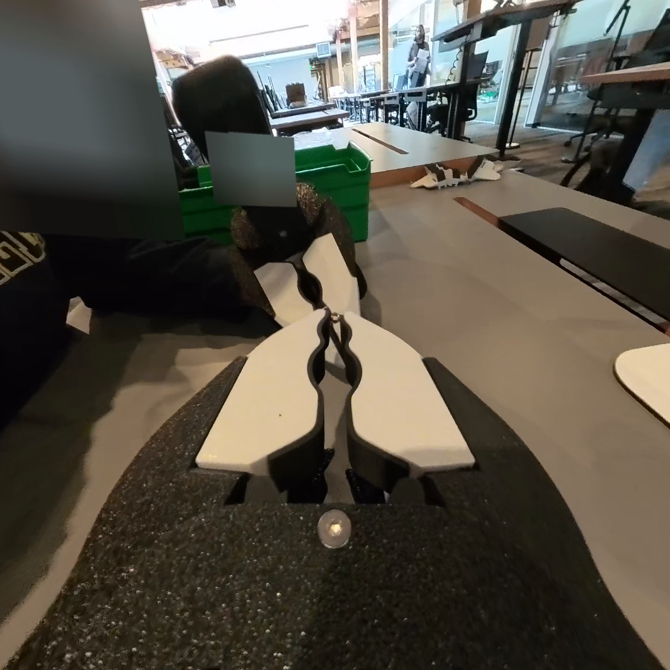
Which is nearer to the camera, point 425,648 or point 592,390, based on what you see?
point 425,648

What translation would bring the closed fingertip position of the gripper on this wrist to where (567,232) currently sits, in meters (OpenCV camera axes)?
(0.293, -0.119, 0.211)

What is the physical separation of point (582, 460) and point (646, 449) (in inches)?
1.39

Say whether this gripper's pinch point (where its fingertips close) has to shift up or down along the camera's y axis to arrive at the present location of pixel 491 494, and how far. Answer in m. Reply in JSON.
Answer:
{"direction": "down", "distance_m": 0.042}

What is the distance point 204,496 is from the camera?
56mm

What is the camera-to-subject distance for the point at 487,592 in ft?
0.135

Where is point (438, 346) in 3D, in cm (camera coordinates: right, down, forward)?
(8.6, 0.9, 23.4)

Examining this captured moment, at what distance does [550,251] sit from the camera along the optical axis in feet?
1.092

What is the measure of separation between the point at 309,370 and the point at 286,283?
0.115m

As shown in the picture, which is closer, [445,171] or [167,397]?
[167,397]

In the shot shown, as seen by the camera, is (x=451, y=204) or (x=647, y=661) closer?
(x=647, y=661)

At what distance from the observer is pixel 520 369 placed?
0.206 meters

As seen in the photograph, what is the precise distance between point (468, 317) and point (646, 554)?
0.176m

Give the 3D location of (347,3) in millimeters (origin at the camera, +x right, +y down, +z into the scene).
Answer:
(220, -5898, 4998)

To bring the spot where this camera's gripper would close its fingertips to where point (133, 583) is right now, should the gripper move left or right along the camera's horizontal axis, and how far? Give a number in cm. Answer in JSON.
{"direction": "left", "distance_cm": 3.0}

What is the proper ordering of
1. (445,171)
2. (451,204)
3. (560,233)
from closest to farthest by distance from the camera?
1. (560,233)
2. (451,204)
3. (445,171)

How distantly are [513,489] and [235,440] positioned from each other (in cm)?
6.2

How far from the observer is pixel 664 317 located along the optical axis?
228mm

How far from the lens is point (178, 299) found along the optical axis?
11.81 inches

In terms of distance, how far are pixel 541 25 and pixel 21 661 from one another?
4634 mm

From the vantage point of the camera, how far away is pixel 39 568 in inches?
5.86

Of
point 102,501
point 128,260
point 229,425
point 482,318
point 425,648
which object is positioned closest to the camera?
point 425,648

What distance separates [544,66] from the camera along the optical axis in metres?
4.135

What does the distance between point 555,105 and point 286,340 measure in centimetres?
629.7

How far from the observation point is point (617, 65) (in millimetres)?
3005

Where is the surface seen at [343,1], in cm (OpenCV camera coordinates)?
(15.8, -591.1, 497.8)

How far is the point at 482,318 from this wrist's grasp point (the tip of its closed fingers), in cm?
17.2
